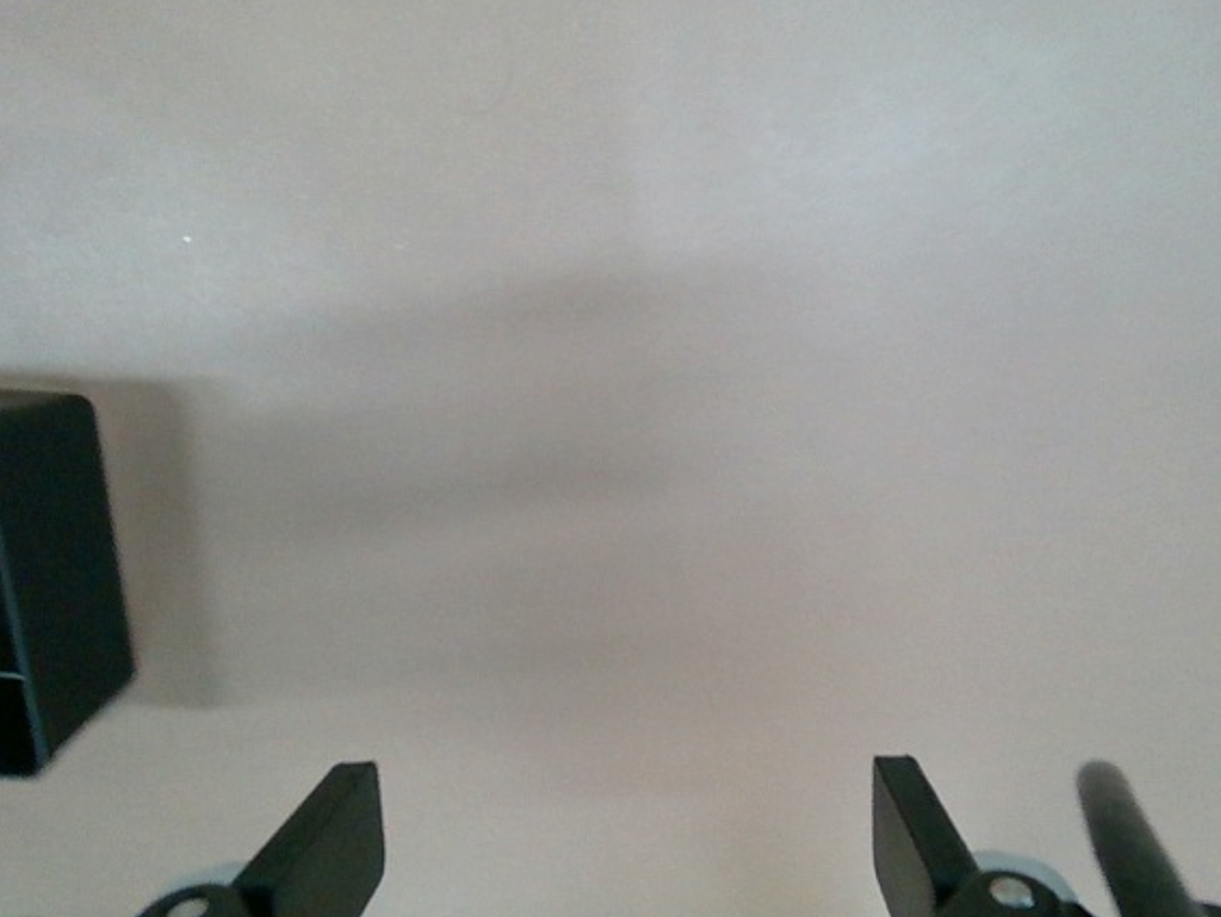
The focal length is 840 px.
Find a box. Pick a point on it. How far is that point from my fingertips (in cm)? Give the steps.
Where the fingertips would meet: at (627, 771), depth ≈ 16.4 cm
Box: at (39, 572), depth ≈ 51.6 cm
Forward = object depth - fingertip depth = 51.6 - 16.4 = 35.2 cm
Right of the fingertips ≈ -39.0 cm
Down from the fingertips ≈ 0.6 cm
Distance = √(forward² + right² + down²) = √(35.2² + (-39.0)² + 0.6²) = 52.5 cm
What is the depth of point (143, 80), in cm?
51.5
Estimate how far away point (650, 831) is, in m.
0.648
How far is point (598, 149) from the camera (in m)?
0.510
